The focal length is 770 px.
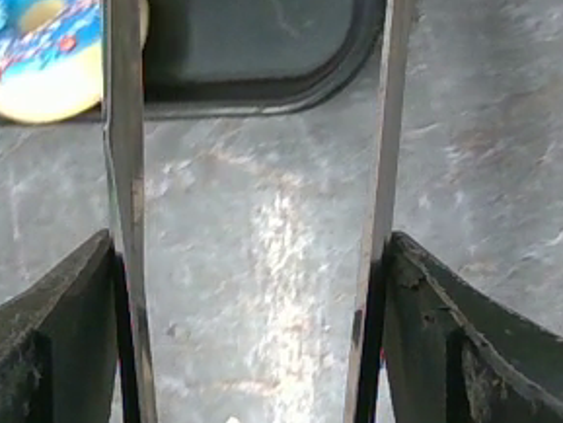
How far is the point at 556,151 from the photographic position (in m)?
0.25

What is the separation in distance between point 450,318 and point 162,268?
213 mm

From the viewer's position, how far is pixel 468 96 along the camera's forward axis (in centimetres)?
26.0

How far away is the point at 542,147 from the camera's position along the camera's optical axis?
9.98 inches

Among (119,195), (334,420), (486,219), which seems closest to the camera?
(119,195)

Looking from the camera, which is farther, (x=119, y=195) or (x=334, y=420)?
(x=334, y=420)

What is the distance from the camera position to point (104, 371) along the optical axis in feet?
0.43

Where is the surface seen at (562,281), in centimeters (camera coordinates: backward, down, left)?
(-25.4, 2.3, -9.2)

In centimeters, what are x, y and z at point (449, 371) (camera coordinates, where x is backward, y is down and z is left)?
(-9.8, 2.0, -2.1)

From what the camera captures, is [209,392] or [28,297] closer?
[28,297]

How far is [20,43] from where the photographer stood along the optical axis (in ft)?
0.85

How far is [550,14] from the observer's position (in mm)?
250

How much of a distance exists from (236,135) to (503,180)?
0.323ft

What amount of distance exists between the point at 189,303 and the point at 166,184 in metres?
0.05

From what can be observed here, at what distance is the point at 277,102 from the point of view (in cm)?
25.9

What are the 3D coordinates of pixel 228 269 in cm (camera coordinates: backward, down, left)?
(-29.3, 2.2, 2.0)

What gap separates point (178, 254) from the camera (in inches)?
11.82

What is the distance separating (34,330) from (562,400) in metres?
0.06

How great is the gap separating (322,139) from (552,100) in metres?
0.08

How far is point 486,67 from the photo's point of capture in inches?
10.15

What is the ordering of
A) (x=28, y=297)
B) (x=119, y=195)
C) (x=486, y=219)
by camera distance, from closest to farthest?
(x=28, y=297)
(x=119, y=195)
(x=486, y=219)

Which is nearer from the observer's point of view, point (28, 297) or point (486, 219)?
point (28, 297)

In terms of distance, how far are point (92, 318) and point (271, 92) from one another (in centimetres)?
16.1
